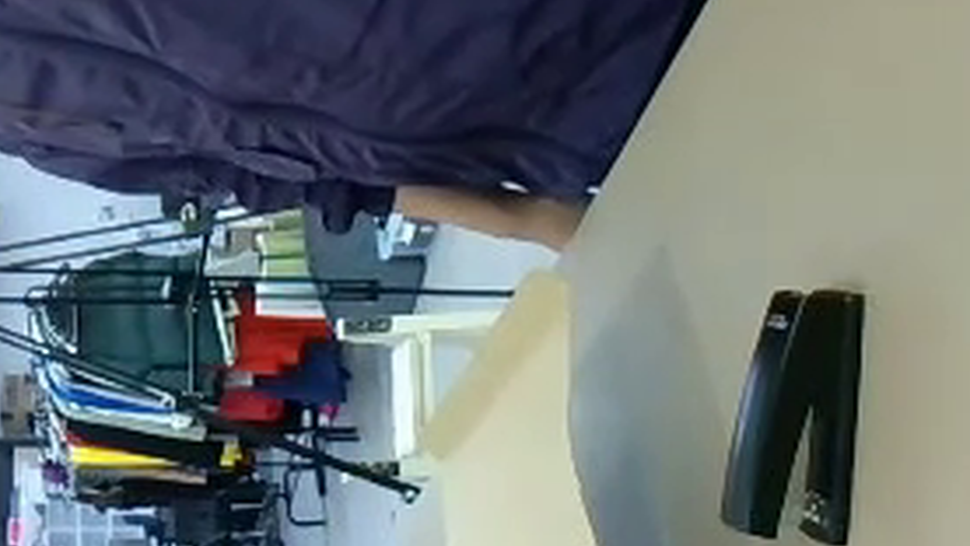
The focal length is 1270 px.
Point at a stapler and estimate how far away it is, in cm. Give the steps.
Location: (807, 365)
Edges: (741, 412), (857, 419)
Span in the image = √((857 - 741)² + (419 - 412)²) = 116 px
Real span ≈ 5.5 cm
Depth = focal length · real span / span in the image = 1270 · 5.5 / 116 = 60.2 cm
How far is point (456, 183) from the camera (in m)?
0.91
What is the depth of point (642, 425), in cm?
78.3
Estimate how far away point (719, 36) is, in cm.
69.4
